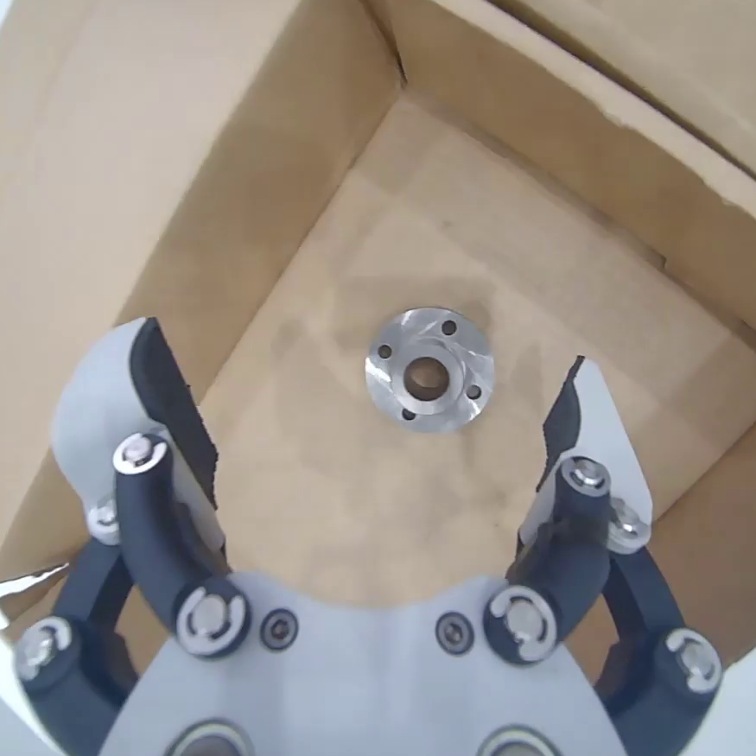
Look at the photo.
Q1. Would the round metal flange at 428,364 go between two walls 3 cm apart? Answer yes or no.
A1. no

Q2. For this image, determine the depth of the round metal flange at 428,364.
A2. Close to 17.4 cm.

